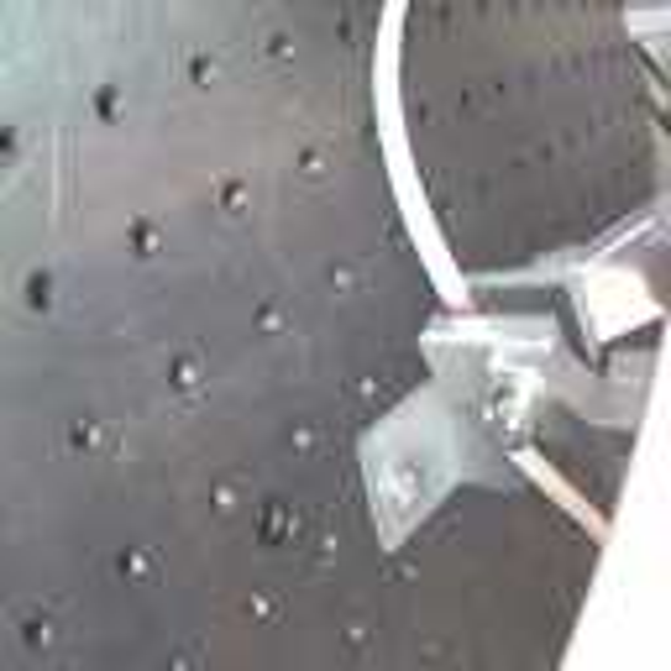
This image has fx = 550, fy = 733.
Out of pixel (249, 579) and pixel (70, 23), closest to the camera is pixel (70, 23).
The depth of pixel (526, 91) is 0.208 m.
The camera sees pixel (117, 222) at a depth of 0.112 m.
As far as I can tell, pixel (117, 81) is 0.111 m from the camera.
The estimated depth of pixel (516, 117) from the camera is 0.203 m.
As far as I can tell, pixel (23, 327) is 0.100 m from the camera.
